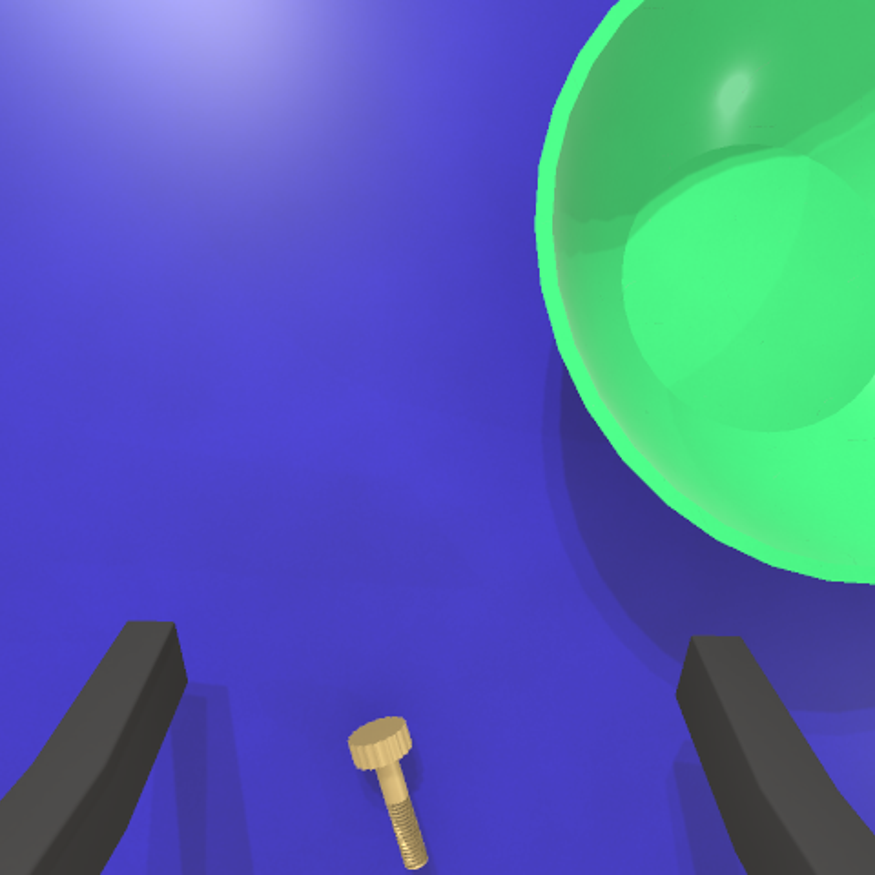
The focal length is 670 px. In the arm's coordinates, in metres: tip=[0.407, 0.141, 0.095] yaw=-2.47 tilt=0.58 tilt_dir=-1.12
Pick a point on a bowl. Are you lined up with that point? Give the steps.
Bowl: at (786, 272)
Going straight down, the gripper lands at: (416, 635)
Gap right in the image ≈ 0.082 m
Gap up in the image ≈ 0.081 m
Image right, in the arm's axes = (cos(yaw), sin(yaw)) = (cos(-2.47), sin(-2.47)) = (-0.783, -0.622)
Image up, in the arm's axes = (-sin(yaw), cos(yaw)) = (0.622, -0.783)
Move = gap right · image right + gap up · image up = 0.082 · (-0.783, -0.622) + 0.081 · (0.622, -0.783) = (-0.014, -0.114) m
New position = tip + move = (0.407, 0.141) + (-0.014, -0.114) = (0.393, 0.027) m
Distance to move = √((-0.014)² + (-0.114)²) = 0.115 m
Lined up (within 0.02 m)? 0.115 ≥ 0.02, so no
